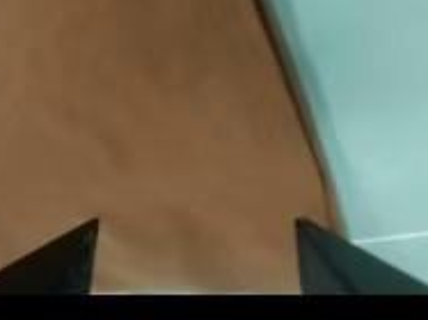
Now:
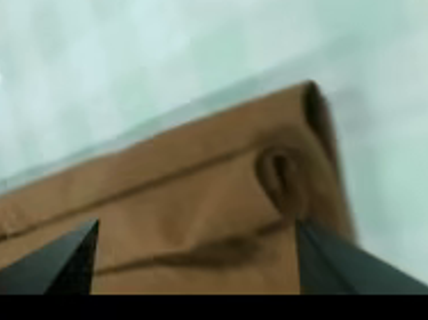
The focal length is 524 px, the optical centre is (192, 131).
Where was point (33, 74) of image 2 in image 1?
out of view
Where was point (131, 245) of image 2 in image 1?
out of view
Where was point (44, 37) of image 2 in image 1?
out of view
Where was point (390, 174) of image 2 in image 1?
out of view
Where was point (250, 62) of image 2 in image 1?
out of view
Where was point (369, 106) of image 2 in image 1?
out of view
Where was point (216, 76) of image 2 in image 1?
out of view
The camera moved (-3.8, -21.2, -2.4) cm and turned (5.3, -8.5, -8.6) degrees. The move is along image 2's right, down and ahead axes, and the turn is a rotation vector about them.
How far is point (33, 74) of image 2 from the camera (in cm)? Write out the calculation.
In image 1: out of view, so can't triangulate
Estimated depth ≈ 41.0 cm
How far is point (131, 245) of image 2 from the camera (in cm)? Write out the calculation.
In image 1: out of view, so can't triangulate
Estimated depth ≈ 33.2 cm
